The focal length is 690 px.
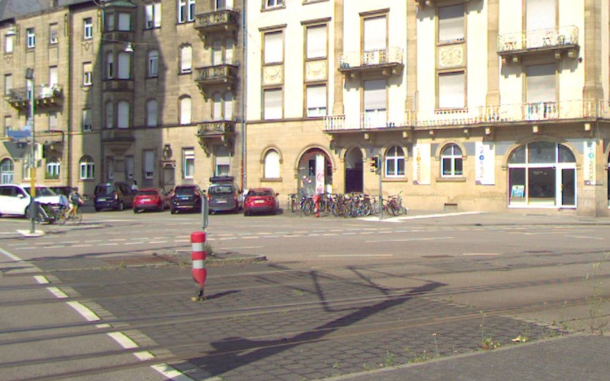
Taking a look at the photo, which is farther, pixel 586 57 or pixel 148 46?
pixel 148 46

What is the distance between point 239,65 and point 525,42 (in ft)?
65.3

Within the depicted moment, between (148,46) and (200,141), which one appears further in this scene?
(148,46)

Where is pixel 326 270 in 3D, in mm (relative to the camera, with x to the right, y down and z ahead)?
(358, 1237, 11233)

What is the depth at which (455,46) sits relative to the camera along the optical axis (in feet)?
124

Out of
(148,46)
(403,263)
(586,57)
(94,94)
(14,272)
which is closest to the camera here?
(14,272)

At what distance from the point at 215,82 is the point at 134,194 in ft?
31.7

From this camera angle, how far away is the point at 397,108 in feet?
131

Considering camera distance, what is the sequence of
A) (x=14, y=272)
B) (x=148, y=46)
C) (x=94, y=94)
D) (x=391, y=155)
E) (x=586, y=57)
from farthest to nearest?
(x=94, y=94), (x=148, y=46), (x=391, y=155), (x=586, y=57), (x=14, y=272)

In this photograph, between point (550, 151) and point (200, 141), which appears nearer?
point (550, 151)

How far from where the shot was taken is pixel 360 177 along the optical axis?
41339 millimetres

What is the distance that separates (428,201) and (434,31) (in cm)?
926

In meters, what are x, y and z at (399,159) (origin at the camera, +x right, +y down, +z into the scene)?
(6.25, -1.97, 45.05)

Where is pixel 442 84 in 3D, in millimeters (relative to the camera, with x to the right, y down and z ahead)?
(7708, -5732, 38337)

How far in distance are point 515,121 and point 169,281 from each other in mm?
29052

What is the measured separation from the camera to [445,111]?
125ft

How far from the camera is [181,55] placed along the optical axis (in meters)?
50.7

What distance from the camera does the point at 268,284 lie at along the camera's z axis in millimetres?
9691

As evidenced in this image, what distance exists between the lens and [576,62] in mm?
33725

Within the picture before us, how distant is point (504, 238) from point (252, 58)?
3187cm

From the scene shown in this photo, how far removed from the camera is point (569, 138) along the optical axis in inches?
1333

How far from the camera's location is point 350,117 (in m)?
41.6

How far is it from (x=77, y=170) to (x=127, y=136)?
6.98 m
